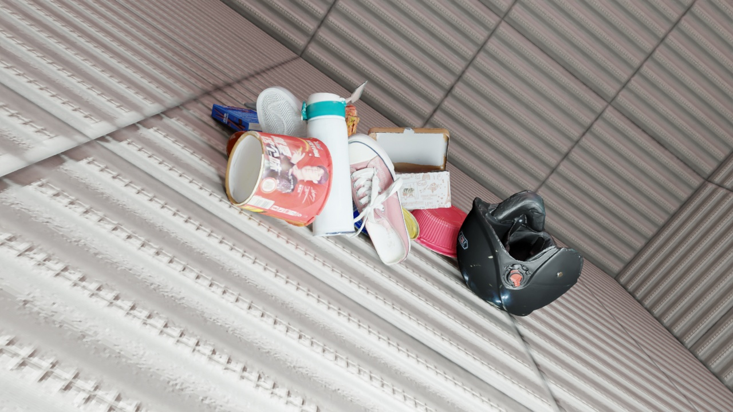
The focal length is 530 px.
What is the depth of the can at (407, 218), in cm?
100.8
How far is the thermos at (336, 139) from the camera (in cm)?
82.7
